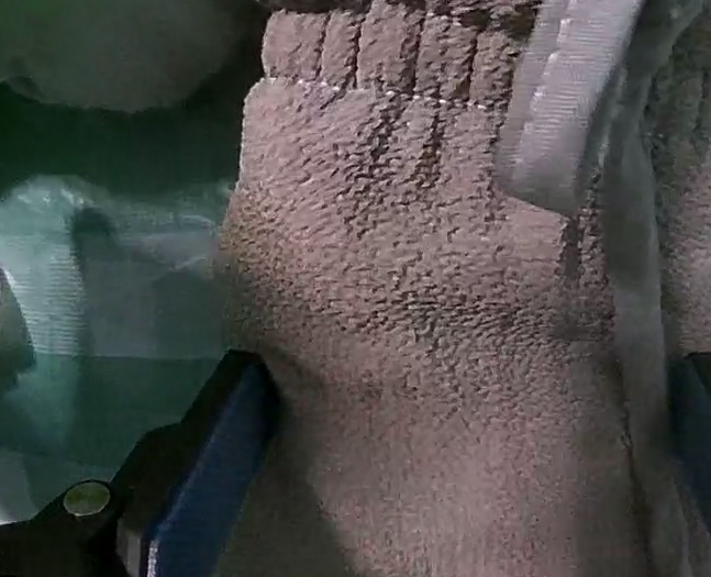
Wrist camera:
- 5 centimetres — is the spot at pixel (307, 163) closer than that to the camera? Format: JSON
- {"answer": false}
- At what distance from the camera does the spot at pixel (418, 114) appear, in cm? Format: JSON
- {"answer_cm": 9.5}
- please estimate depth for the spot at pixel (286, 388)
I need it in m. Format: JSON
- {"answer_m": 0.115}
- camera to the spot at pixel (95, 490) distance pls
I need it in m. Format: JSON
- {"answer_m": 0.084}
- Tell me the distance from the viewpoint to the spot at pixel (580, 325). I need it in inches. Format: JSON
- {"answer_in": 3.9}
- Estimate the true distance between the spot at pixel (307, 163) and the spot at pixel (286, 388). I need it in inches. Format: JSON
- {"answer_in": 1.5}
